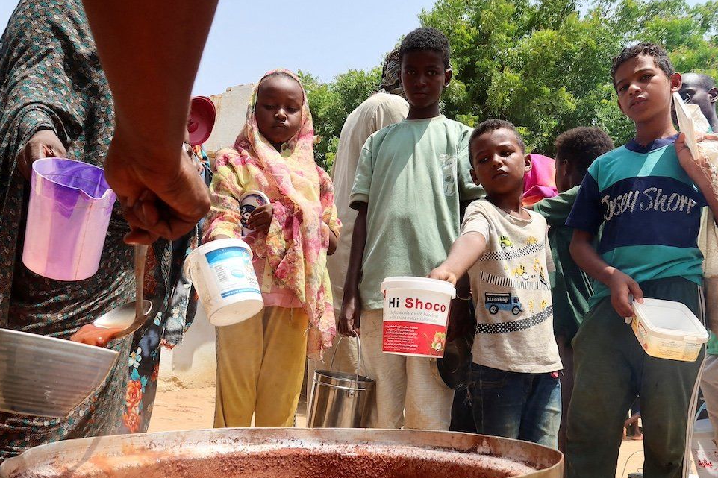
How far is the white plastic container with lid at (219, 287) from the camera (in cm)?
247.1
